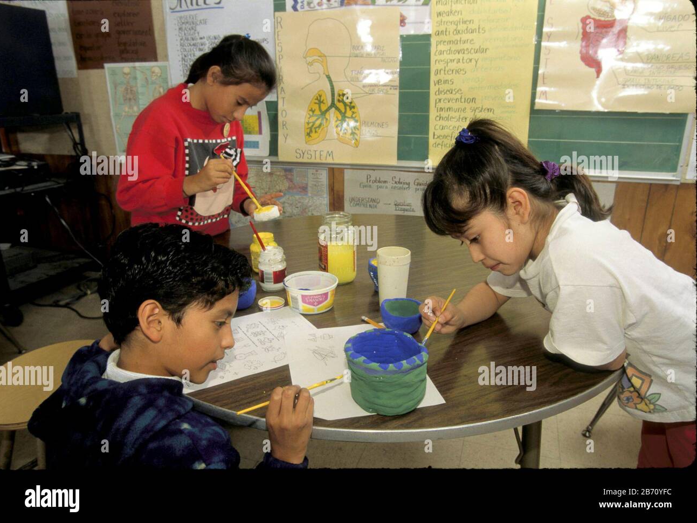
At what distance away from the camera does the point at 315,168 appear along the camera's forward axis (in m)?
2.93

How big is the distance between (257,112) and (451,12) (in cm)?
123

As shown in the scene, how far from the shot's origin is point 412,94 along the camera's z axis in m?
2.66

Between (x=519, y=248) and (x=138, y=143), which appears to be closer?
(x=519, y=248)

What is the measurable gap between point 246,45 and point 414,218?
953mm

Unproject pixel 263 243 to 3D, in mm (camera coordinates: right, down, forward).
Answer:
(-252, -53, 1425)

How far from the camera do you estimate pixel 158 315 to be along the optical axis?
2.96ft

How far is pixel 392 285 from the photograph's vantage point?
124 centimetres

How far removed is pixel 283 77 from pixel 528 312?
216cm

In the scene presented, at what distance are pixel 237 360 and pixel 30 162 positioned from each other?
9.29ft

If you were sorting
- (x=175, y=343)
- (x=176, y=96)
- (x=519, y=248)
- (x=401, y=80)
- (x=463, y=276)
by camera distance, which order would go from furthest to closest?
1. (x=401, y=80)
2. (x=176, y=96)
3. (x=463, y=276)
4. (x=519, y=248)
5. (x=175, y=343)

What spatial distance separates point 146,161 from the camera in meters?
1.69

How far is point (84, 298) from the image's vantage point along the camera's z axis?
3314 mm

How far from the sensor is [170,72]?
3.07m

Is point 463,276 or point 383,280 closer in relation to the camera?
point 383,280

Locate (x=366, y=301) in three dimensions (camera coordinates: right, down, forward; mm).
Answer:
(48, 108, 1307)

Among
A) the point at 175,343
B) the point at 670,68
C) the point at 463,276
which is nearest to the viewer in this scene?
the point at 175,343

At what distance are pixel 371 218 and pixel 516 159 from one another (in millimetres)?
1017

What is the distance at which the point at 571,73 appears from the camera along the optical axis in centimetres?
237

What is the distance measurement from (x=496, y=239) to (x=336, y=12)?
6.75 ft

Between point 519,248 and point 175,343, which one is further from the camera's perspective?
point 519,248

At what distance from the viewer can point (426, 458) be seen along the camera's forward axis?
74.4 inches

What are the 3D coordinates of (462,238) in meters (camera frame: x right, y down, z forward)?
(0.28, -0.06, 1.17)
